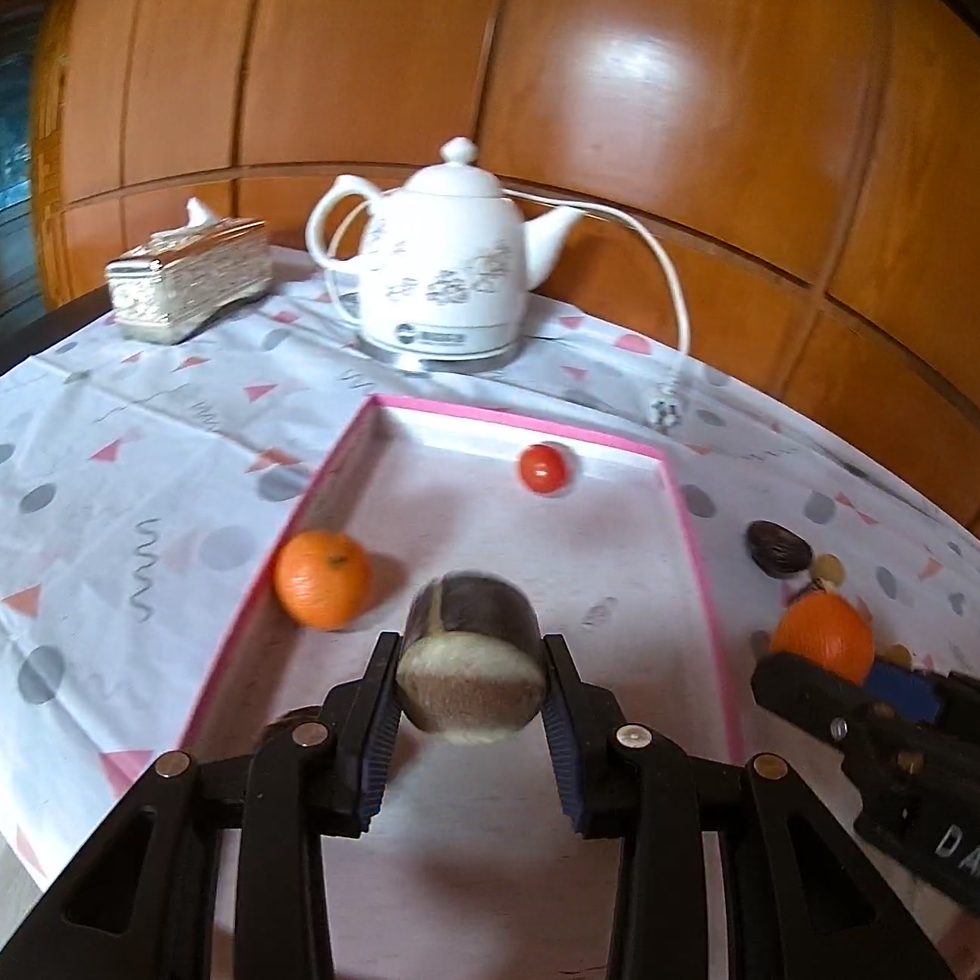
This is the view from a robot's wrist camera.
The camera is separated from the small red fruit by 253 millimetres.
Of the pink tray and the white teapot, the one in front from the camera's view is the pink tray.
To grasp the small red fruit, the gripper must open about 28 millimetres.
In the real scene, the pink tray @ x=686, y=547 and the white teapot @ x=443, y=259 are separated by 258 millimetres, point to point.
